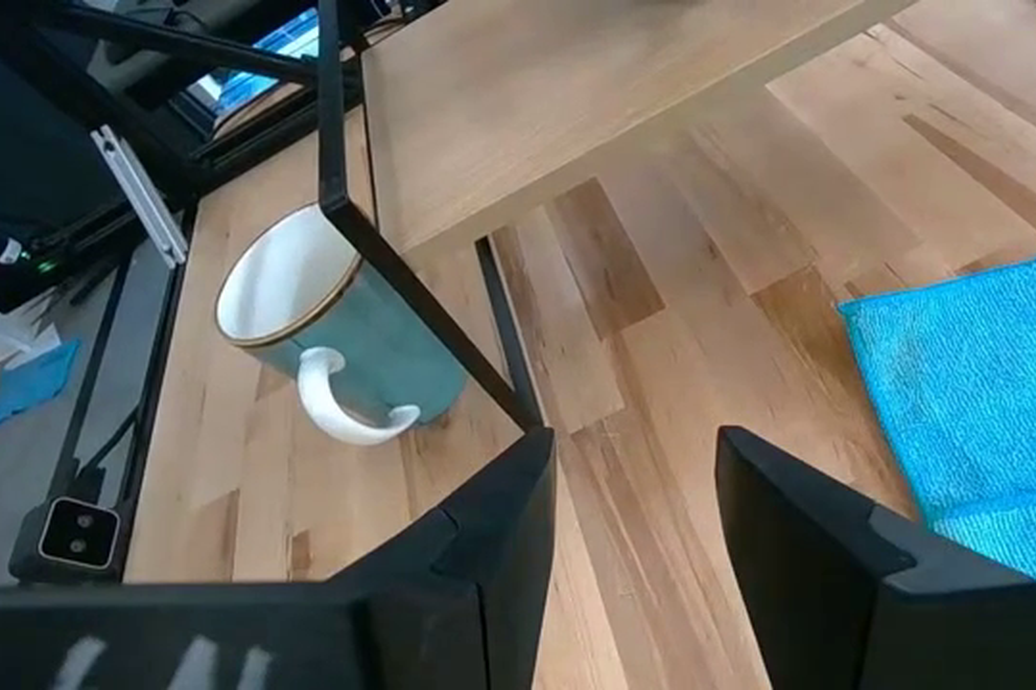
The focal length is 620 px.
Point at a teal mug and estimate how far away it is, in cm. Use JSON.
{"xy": [311, 313], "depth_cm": 29.1}
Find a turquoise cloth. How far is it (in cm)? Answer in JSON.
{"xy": [1023, 357], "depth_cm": 26.9}
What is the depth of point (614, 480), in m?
0.32
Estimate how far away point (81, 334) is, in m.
2.55
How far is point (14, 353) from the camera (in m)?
2.71
